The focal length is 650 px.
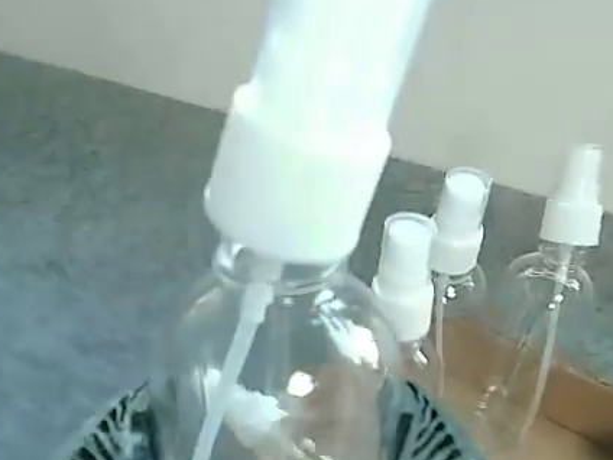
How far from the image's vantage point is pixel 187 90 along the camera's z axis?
54.1cm

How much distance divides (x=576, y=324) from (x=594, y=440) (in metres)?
0.077

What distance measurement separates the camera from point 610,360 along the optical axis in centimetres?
35.8

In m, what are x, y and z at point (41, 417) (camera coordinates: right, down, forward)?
(-0.134, 0.094, 0.323)

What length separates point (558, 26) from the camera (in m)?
0.403

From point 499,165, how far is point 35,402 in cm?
33.7

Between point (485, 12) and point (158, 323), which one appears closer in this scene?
point (158, 323)

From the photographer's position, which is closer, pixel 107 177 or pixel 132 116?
pixel 107 177

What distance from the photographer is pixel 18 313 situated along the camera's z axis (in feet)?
1.219

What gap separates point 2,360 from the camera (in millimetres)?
347

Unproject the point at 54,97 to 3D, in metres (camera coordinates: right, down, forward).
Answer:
(-0.205, -0.107, 0.536)

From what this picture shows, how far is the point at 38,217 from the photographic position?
1.415ft

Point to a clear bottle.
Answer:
[278,414]

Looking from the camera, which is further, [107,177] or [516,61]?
[107,177]

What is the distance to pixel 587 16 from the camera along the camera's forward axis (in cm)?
39.3

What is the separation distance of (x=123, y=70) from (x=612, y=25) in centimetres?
36.9

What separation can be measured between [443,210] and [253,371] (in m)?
0.164

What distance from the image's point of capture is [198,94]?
538 millimetres
